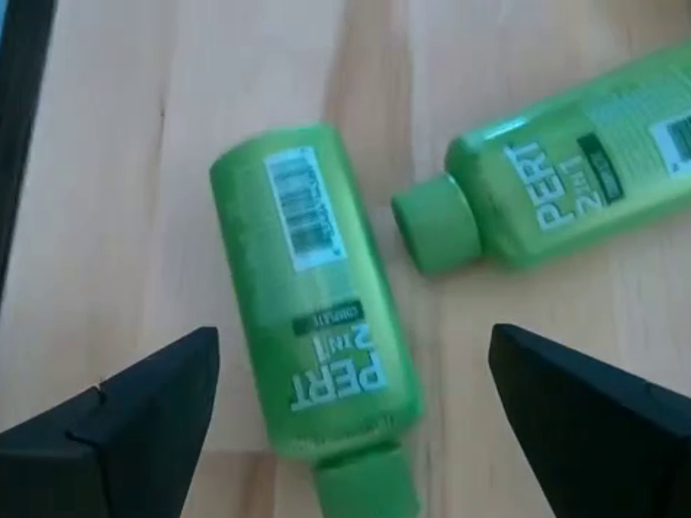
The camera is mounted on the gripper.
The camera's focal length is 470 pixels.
The arm brings its fingertips to the green bottle near column 646, row 142 by translating the gripper 6cm right, 4cm up and 1cm forward.
